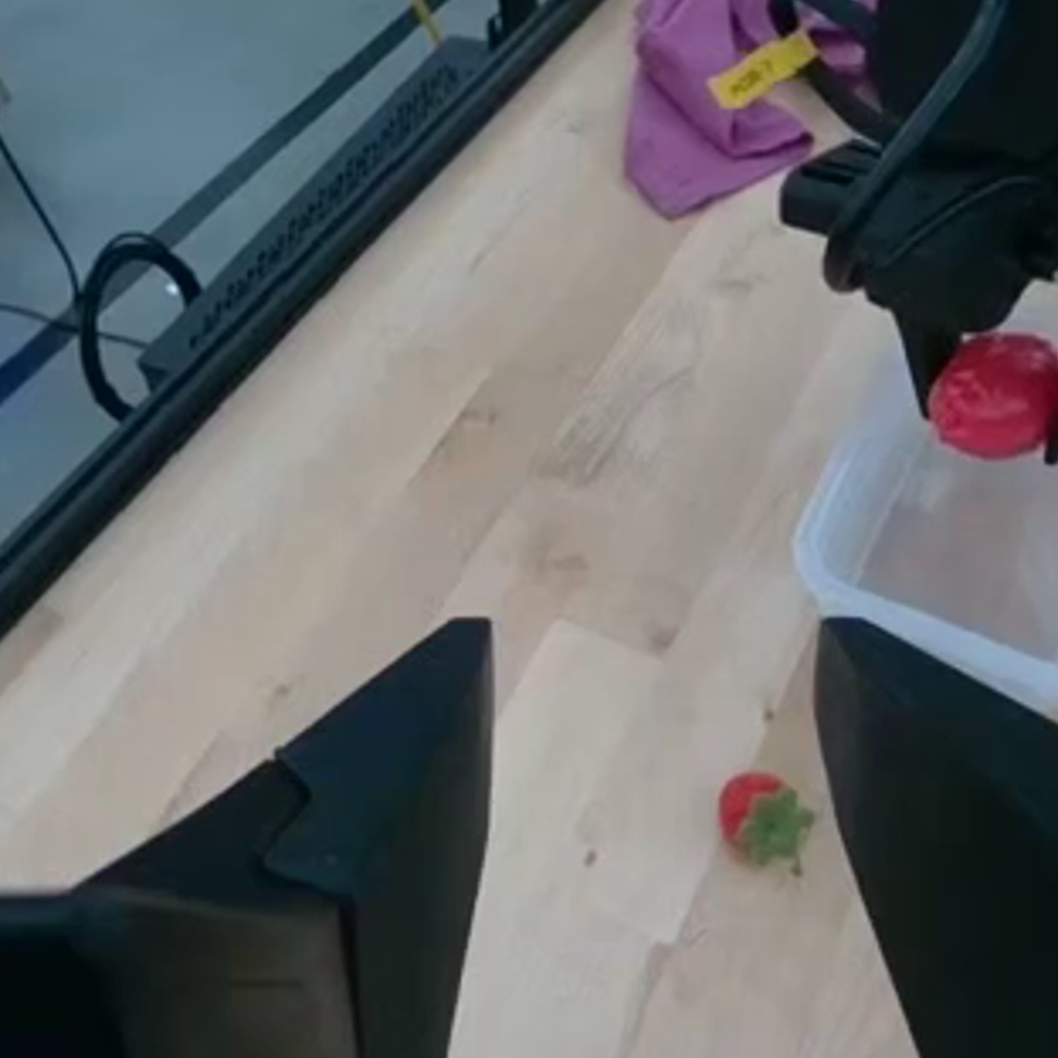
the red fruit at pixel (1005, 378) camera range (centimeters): 40
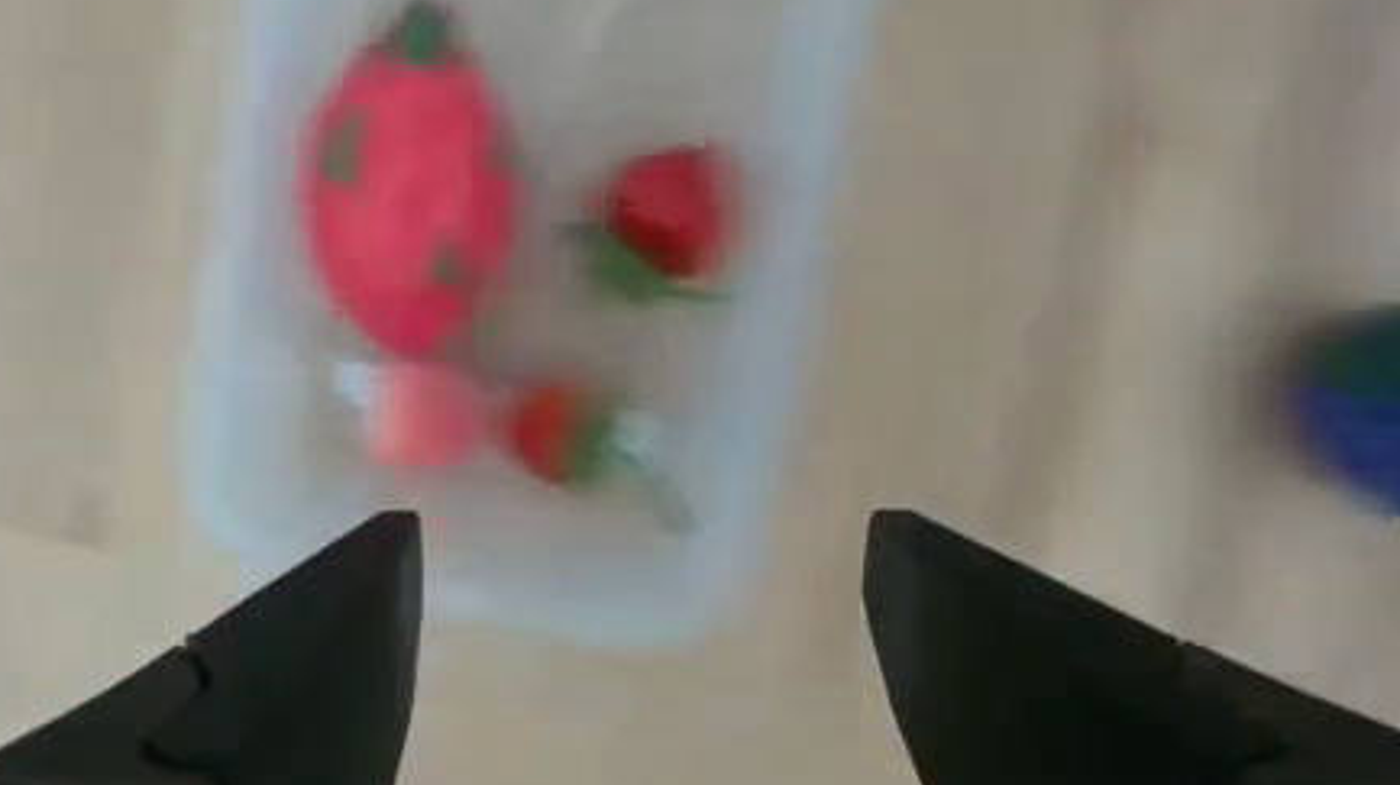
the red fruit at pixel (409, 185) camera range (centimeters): 22
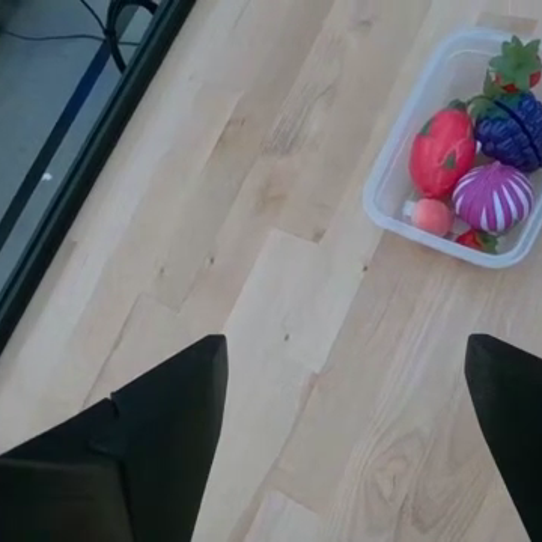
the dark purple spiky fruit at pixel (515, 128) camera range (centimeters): 33
